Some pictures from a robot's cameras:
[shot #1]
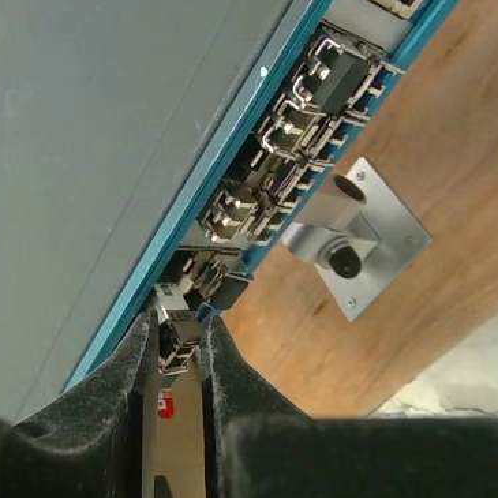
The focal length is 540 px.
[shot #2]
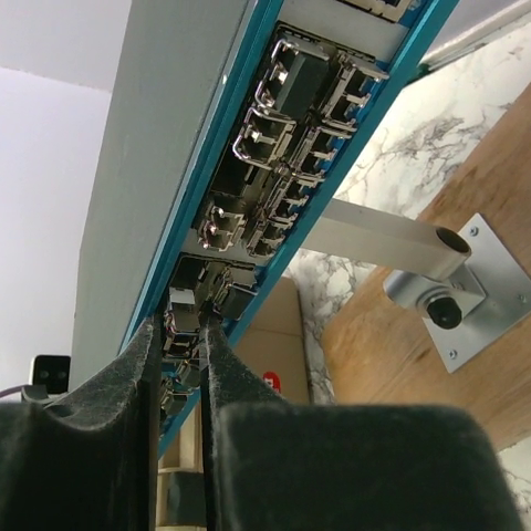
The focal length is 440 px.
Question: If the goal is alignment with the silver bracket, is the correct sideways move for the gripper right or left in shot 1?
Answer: Right

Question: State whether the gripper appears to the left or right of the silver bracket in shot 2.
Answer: Left

